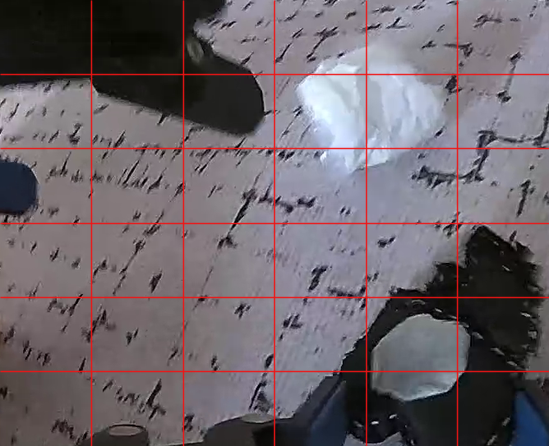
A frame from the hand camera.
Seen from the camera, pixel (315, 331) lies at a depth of 189 mm.
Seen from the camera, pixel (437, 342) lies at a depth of 132 mm.
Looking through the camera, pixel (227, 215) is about 236 mm away.
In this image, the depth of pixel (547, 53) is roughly 226 mm.
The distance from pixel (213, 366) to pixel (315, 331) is 37 mm.
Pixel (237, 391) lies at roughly 187 mm from the camera.
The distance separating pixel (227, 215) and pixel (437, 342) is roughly 121 mm.
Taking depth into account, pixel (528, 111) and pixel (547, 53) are 35 mm apart.
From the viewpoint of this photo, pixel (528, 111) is 211 mm away.
